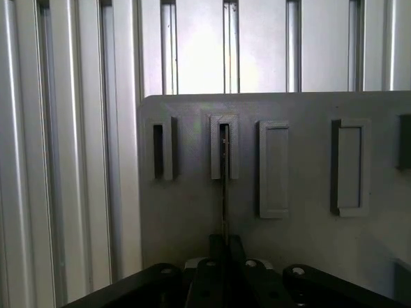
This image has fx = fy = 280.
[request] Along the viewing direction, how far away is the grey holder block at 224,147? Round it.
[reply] Somewhere near 15 cm.
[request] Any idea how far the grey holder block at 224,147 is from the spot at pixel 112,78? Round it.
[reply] About 9 cm, straight-line.
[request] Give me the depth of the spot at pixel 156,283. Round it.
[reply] Somewhere near 9 cm.
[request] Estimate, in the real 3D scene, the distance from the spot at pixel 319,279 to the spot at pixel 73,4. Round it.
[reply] roughly 20 cm
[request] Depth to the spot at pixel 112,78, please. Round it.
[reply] The depth is 18 cm.
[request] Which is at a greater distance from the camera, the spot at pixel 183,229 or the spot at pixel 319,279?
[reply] The spot at pixel 183,229 is the farther one.
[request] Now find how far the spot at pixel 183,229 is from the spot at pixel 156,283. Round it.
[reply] That's roughly 8 cm.
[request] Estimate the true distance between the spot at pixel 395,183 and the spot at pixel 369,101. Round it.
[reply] Looks like 5 cm.
